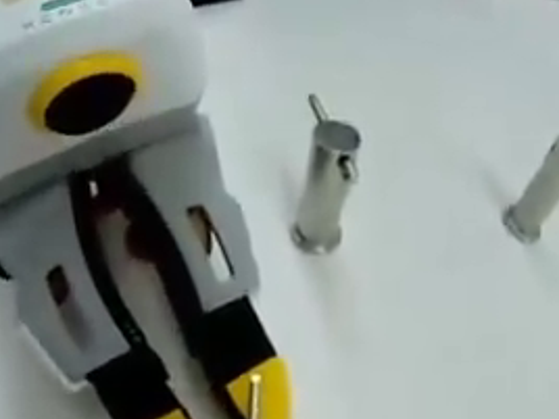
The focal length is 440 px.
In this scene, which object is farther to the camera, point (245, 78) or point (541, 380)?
point (245, 78)

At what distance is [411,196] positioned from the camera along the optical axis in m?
0.243

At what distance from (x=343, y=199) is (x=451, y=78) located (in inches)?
8.77

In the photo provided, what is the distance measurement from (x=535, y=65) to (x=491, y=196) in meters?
0.249

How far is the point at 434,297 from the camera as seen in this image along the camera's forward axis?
20.1 centimetres

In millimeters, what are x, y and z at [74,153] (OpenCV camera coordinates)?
(-56, -17, 112)

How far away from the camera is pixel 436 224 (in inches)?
9.12

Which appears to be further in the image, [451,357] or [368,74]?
[368,74]

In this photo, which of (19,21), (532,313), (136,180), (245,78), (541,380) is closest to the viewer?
(19,21)

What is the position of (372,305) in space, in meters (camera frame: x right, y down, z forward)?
(0.043, 0.043, 0.195)

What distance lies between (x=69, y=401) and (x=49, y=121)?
0.122 m

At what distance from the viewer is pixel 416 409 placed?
0.163 m

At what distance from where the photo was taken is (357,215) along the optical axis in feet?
0.753

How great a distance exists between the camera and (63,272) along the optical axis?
122 mm

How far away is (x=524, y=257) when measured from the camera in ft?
0.730

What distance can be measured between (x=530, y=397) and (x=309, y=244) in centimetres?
13.0

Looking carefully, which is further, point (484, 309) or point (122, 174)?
point (484, 309)

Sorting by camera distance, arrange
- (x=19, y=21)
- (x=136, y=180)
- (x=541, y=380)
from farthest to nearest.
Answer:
(x=541, y=380) > (x=136, y=180) > (x=19, y=21)

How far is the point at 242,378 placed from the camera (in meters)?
0.127

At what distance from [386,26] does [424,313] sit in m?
0.305

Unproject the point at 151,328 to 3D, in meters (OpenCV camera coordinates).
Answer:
(-0.054, 0.050, 0.177)

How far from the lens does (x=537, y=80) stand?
1.219ft

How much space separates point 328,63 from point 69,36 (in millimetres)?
282
